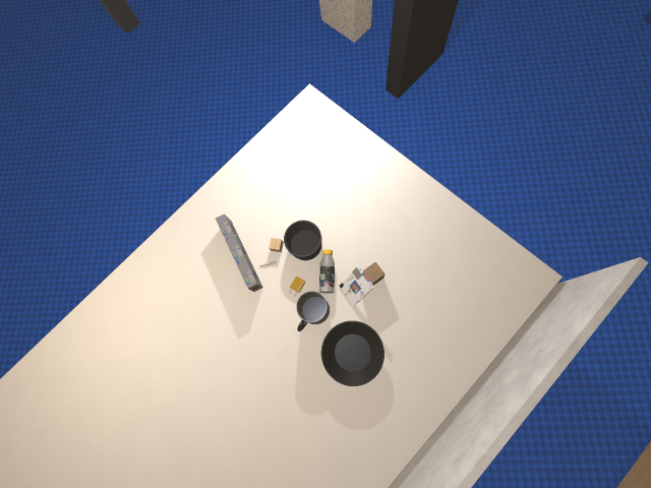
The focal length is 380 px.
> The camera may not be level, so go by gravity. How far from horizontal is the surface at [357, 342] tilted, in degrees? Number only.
1
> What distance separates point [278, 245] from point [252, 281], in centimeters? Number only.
14
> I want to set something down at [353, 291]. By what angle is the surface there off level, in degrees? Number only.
53
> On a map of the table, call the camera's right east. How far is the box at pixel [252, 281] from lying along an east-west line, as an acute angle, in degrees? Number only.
62
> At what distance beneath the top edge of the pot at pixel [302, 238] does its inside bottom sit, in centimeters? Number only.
7
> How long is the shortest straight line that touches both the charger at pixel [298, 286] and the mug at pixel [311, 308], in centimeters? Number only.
3
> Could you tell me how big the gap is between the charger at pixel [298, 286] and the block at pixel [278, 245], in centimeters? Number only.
10
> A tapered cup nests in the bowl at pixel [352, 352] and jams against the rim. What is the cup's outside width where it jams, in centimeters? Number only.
18
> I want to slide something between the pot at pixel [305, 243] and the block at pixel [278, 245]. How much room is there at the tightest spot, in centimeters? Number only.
2
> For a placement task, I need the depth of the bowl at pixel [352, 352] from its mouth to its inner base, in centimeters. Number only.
4
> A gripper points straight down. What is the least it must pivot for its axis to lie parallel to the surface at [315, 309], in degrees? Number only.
90
